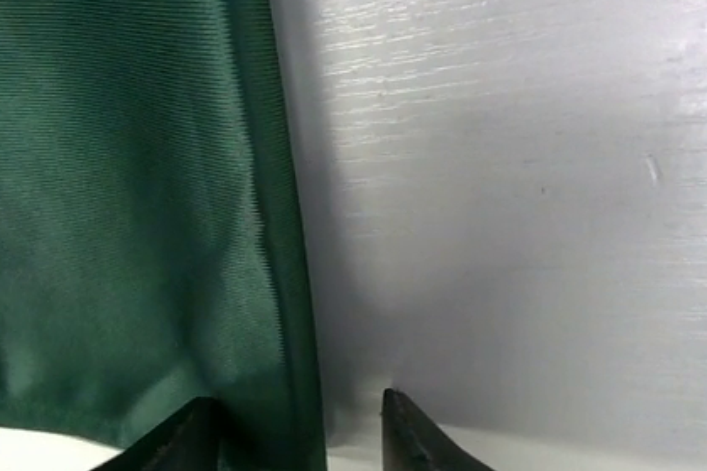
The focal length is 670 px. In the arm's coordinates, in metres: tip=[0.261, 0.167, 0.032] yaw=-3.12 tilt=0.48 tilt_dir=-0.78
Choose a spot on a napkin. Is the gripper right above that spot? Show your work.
Napkin: pixel (34, 167)
Going straight down, the gripper lands at: (298, 410)
Gap right in the picture ≈ -0.062 m
Gap up in the picture ≈ 0.049 m
Picture right, in the arm's axes = (cos(yaw), sin(yaw)) = (cos(-3.12), sin(-3.12)) = (-1.000, -0.022)
Picture up, in the arm's axes = (-sin(yaw), cos(yaw)) = (0.022, -1.000)
Move = gap right × picture right + gap up × picture up = -0.062 × (-1.000, -0.022) + 0.049 × (0.022, -1.000) = (0.063, -0.048) m
Target = tip + move = (0.261, 0.167) + (0.063, -0.048) = (0.324, 0.119) m
Distance to move = √(0.063² + (-0.048)²) = 0.079 m
Lined up (within 0.02 m)? 0.079 ≥ 0.02, so no
